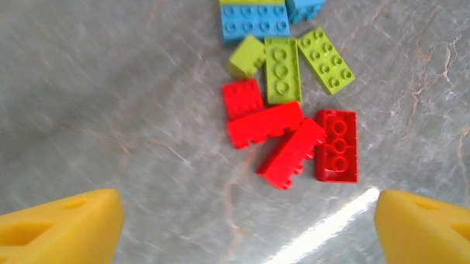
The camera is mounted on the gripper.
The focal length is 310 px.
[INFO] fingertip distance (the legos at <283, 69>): 20.9 cm.
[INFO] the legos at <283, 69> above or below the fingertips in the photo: Above.
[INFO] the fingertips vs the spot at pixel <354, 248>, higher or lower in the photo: Higher.
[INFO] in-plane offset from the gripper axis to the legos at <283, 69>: Right by 3.3 cm, down by 3.6 cm.
